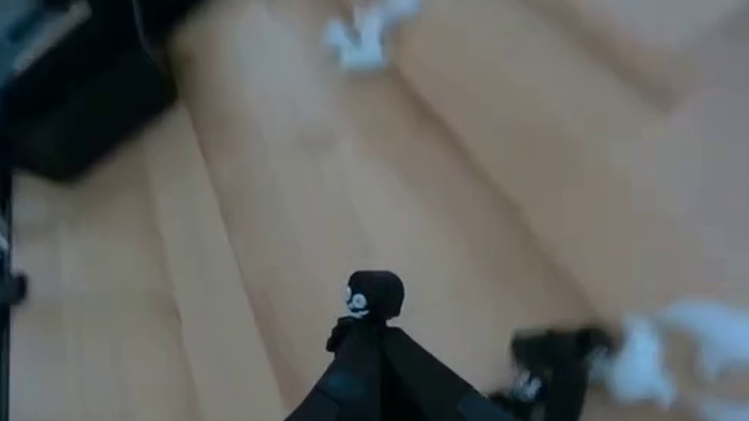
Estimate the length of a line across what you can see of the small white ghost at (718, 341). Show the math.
True span ≈ 2.4 cm
Edges: (713, 378), (724, 306)
Apparent span = √((724 - 713)² + (378 - 306)²) = 73 px
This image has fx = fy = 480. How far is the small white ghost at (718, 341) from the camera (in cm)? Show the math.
Depth = focal length × true span / apparent span = 480 × 2.4 / 73 = 15.8 cm
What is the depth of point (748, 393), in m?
0.151
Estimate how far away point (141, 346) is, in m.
0.280
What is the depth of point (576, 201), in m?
0.201
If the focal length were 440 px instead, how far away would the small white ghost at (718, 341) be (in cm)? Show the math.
Depth = focal length × true span / apparent span = 440 × 2.4 / 73 = 14.5 cm
